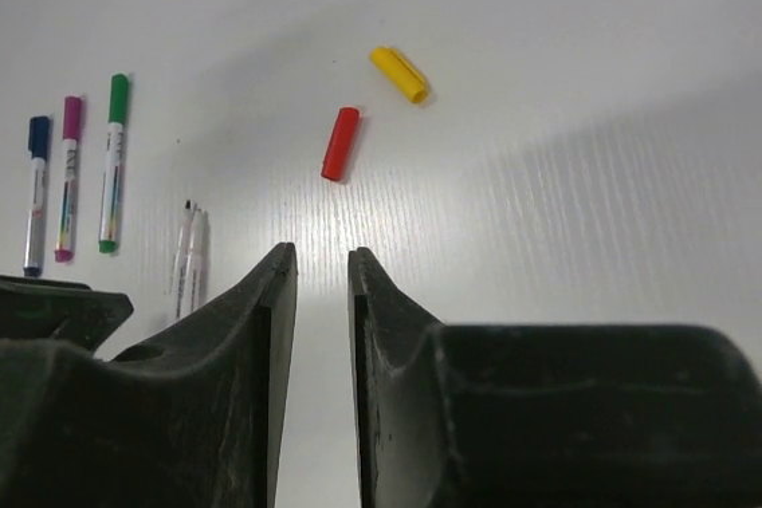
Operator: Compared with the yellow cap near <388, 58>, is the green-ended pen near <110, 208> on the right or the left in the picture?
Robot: left
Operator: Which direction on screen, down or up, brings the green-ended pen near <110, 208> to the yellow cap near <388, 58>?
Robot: up
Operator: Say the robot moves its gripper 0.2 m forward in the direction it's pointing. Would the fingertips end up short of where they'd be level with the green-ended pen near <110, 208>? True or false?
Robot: false
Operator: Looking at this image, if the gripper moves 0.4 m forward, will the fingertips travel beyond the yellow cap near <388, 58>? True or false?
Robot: true
